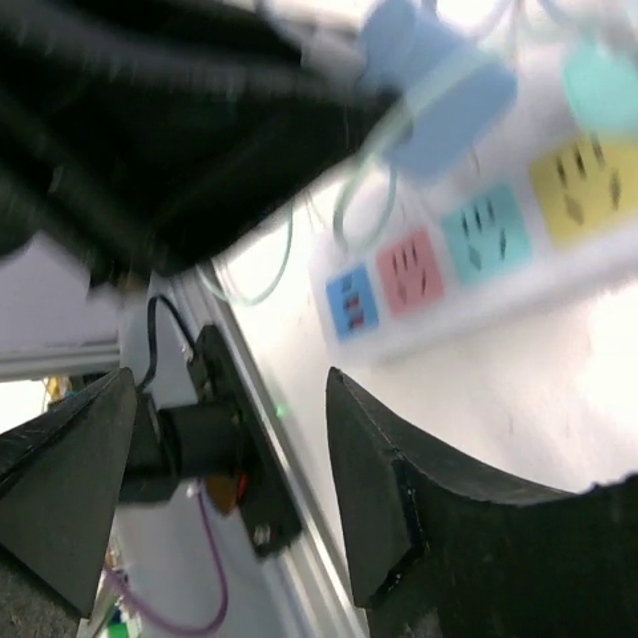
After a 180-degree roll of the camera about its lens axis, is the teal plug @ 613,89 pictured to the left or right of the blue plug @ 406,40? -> Left
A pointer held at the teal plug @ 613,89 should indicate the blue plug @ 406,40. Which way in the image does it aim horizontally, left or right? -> Left
